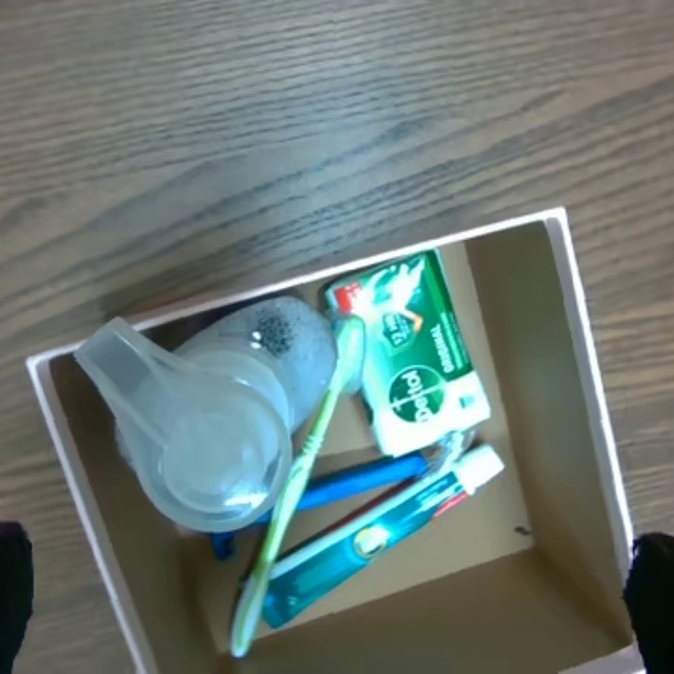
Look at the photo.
is there a green packet here
Yes

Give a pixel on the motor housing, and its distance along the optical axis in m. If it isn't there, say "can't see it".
can't see it

How far to go forward till I'm level with the blue handle at pixel (352, 483)? Use a full sentence. If it isn't there, say "can't see it".
Looking down the gripper's axis, the fingertips are behind the blue handle at pixel (352, 483) by 0.171m.

